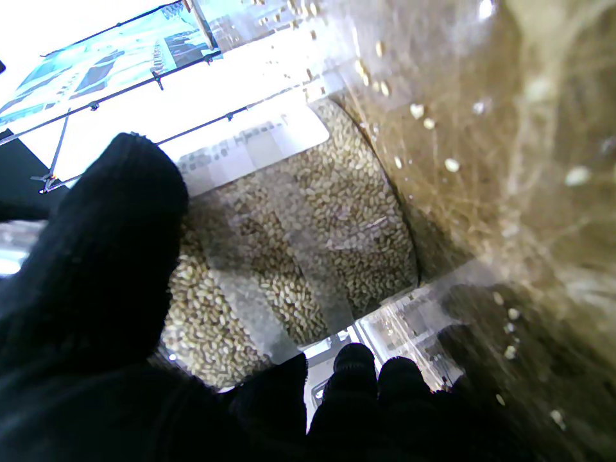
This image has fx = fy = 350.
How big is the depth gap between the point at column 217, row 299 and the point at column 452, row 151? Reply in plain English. I'd say 0.033 m.
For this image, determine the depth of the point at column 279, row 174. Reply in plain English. The point at column 279, row 174 sits about 0.103 m away.
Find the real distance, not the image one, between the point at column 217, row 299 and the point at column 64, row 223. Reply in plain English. I'd say 0.040 m.
